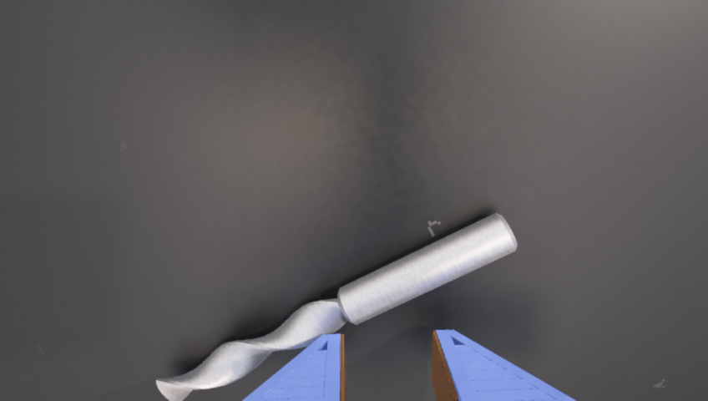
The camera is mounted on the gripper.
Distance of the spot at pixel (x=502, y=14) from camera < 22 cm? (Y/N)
Y
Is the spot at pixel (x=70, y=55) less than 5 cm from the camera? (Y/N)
N
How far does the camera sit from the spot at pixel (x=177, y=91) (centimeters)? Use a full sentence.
The spot at pixel (x=177, y=91) is at a depth of 11.8 cm.
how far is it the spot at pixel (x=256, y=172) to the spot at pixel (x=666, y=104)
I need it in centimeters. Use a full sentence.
The Euclidean distance from the spot at pixel (x=256, y=172) to the spot at pixel (x=666, y=104) measures 10.8 cm.
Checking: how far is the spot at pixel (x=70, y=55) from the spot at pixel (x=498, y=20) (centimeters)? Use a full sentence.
From the spot at pixel (x=70, y=55) to the spot at pixel (x=498, y=20) it is 10.6 cm.
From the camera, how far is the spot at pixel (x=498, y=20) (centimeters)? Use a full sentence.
The distance from the camera to the spot at pixel (x=498, y=20) is 11.3 cm.
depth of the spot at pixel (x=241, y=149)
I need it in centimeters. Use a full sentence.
Along the camera's viewing axis, the spot at pixel (x=241, y=149) is 12.3 cm out.
